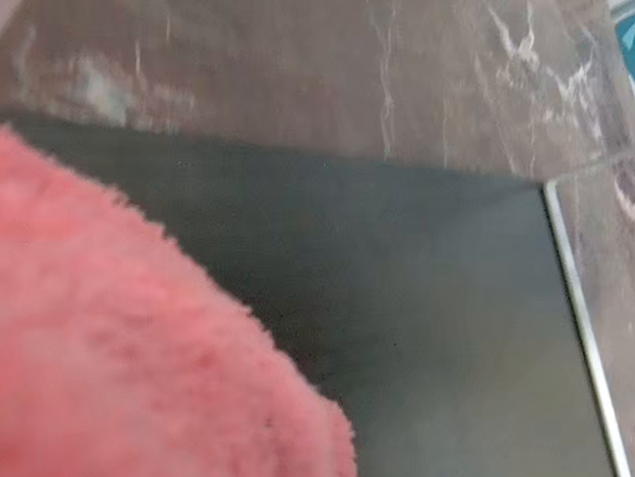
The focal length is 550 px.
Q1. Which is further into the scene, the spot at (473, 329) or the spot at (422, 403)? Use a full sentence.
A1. Seen from the camera, of the spot at (473, 329) and the spot at (422, 403) the further one is the spot at (473, 329).

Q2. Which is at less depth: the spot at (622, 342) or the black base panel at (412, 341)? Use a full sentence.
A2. Depth-wise, of the spot at (622, 342) and the black base panel at (412, 341), the nearer is the black base panel at (412, 341).

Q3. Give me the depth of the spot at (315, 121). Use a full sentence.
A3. The spot at (315, 121) appears at a camera distance of 7.5 inches.

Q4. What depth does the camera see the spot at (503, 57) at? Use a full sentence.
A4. In this image, the depth of the spot at (503, 57) is roughly 13.7 inches.

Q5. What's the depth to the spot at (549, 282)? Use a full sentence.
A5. From the viewpoint of this photo, the spot at (549, 282) is 12.4 inches away.

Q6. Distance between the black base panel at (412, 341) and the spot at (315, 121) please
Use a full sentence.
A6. The 3D distance between the black base panel at (412, 341) and the spot at (315, 121) comes to 3.0 inches.

